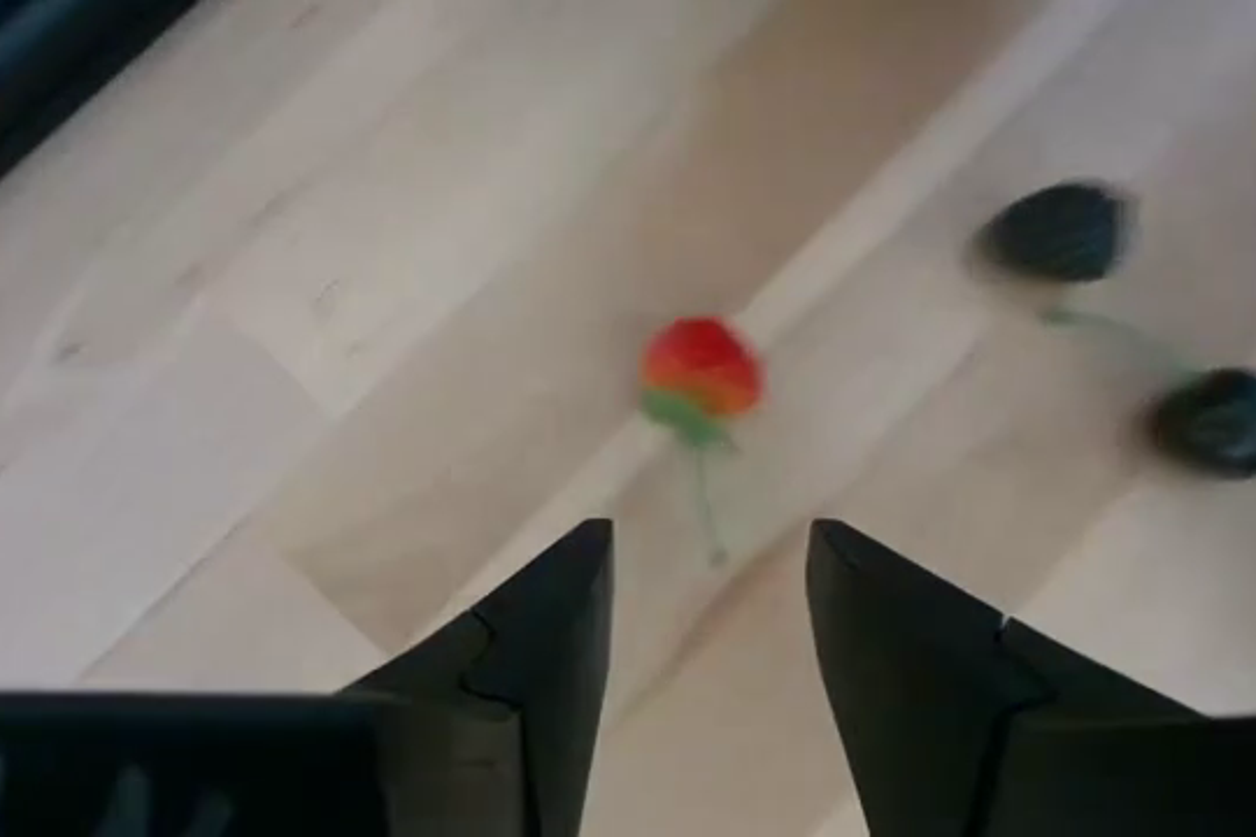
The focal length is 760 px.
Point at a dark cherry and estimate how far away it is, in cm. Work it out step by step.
Position in the image: (1224, 421)
Edges: (1223, 368), (1223, 477)
Apparent size = 477 - 368 = 109 px
Physical size ≈ 2.4 cm
Depth = focal length · physical size / apparent size = 760 · 2.4 / 109 = 16.7 cm
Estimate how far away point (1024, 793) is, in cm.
5.5
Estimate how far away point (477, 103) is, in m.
0.180
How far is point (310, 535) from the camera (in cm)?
17.0
